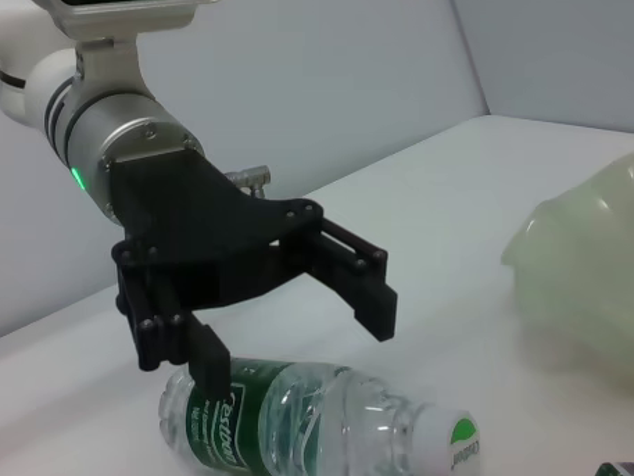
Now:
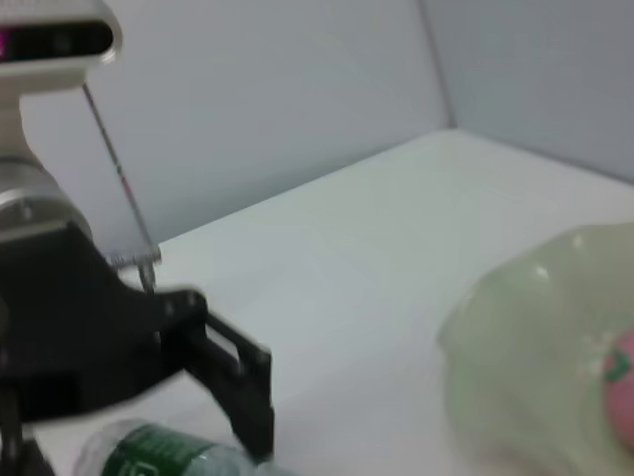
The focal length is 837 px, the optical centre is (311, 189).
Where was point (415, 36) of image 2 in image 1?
[446, 24]
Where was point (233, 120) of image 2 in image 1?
[275, 112]
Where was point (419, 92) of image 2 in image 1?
[453, 79]
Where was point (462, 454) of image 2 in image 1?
[534, 368]
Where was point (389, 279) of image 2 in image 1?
[441, 239]
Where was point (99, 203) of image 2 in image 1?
hidden
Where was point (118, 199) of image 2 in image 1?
hidden
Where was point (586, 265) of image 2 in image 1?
out of view
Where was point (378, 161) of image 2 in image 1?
[417, 147]
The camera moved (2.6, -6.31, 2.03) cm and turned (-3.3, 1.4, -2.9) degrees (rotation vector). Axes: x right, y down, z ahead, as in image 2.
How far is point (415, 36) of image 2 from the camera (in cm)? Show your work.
In image 1: (446, 24)
Lens distortion: small
With the camera's turn undone = (446, 24) rotated by (3.3, -1.4, 2.9) degrees = (436, -19)
Parallax in y = -19 − 36 = -55 px
Pixels from centre = -19 − 189 = -208 px
Depth = (focal length × move down − pixels from centre × move ahead) ÷ parallax = (837 × (-6.31) − (-208) × 2.03) ÷ (-55) = (-5281.47 − (-422.24)) ÷ (-55) = -4859.23 ÷ (-55) = 88.3 cm
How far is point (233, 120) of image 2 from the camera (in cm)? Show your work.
In image 1: (275, 112)
Lens distortion: small
With the camera's turn undone = (275, 112) rotated by (3.3, -1.4, 2.9) degrees = (259, 61)
Parallax in y = 61 − 120 = -59 px
Pixels from centre = 61 − 189 = -128 px
Depth = (focal length × move down − pixels from centre × move ahead) ÷ parallax = (837 × (-6.31) − (-128) × 2.03) ÷ (-59) = (-5281.47 − (-259.84)) ÷ (-59) = -5021.63 ÷ (-59) = 85.1 cm
